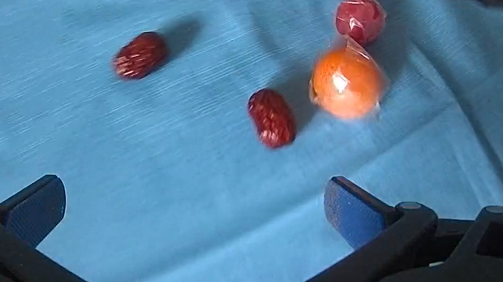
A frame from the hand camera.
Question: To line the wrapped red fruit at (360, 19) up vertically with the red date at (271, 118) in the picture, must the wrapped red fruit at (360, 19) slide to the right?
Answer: no

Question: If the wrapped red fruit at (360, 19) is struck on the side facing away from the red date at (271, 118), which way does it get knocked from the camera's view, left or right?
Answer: left

